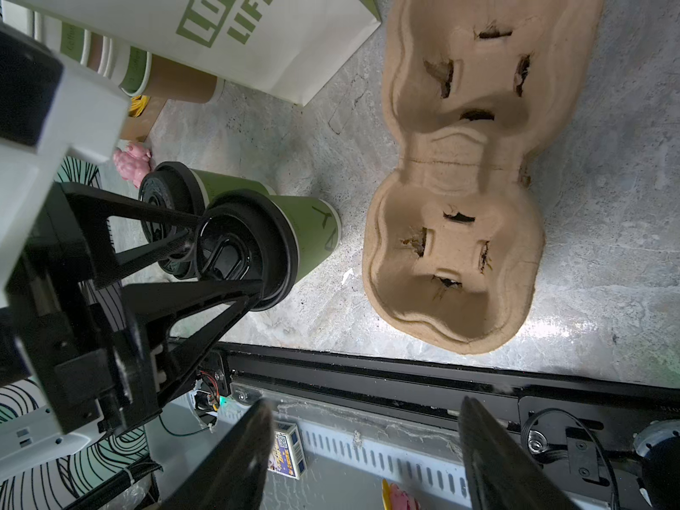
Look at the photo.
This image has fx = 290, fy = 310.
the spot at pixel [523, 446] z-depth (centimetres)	21.7
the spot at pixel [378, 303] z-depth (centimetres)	20.0
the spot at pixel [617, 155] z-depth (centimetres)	16.9
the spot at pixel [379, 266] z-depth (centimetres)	19.9
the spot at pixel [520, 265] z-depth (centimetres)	14.6
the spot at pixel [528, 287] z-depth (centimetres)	14.5
